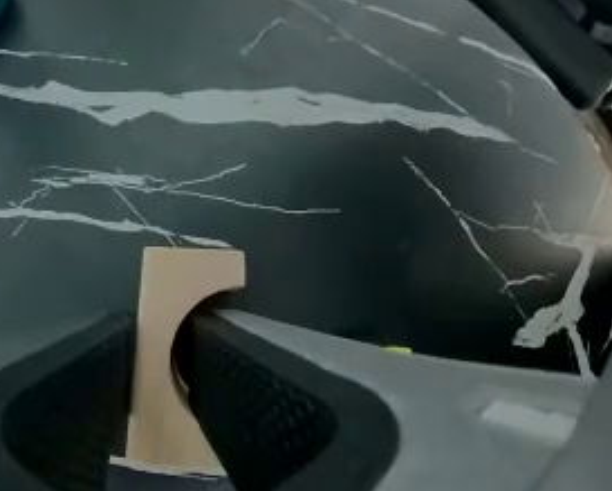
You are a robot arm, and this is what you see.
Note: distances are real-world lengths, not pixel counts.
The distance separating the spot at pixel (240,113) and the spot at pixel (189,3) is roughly 8 cm.
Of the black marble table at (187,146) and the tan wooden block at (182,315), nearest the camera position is the tan wooden block.
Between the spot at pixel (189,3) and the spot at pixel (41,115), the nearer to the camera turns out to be the spot at pixel (41,115).
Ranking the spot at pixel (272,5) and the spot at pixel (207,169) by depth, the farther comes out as the spot at pixel (272,5).
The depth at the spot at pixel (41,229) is 11 cm.
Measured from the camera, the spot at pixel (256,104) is 14 cm away.
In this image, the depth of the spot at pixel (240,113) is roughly 14 cm.
